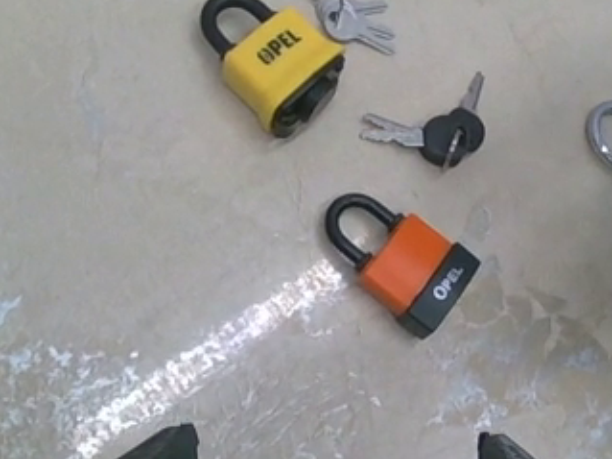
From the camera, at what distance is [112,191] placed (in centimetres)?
33.1

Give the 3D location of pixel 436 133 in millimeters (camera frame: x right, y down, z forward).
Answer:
(65, -47, 374)

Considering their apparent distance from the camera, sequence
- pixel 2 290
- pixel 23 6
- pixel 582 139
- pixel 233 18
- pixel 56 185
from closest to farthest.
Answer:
1. pixel 2 290
2. pixel 56 185
3. pixel 23 6
4. pixel 233 18
5. pixel 582 139

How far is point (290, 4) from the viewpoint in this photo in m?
0.390

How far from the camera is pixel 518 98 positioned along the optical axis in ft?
1.363

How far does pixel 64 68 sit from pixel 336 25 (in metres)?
0.133

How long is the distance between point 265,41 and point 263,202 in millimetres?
71

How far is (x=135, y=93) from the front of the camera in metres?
0.349

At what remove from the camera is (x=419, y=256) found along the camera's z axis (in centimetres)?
33.8

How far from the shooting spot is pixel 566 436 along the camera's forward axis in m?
0.354

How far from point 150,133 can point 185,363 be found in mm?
104

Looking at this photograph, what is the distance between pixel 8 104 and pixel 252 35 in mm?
107

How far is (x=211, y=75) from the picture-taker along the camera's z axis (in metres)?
0.364

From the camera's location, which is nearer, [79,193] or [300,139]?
[79,193]

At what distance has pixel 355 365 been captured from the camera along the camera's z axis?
33.5cm

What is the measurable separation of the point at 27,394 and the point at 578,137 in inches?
12.33

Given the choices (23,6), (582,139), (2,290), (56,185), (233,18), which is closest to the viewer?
(2,290)

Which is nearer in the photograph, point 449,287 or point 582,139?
point 449,287

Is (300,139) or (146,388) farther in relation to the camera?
(300,139)

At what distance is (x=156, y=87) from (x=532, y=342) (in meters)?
0.217

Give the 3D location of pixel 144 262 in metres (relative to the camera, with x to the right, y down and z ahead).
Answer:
(-0.067, 0.014, 0.324)

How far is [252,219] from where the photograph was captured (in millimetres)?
345

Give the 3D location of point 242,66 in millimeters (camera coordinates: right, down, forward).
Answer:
(-27, -71, 344)
